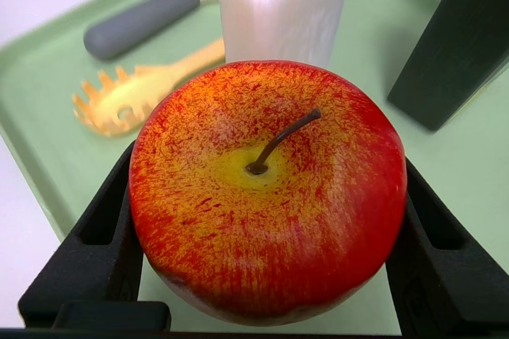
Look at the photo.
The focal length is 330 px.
width (the apple) (centimetres): 6.9
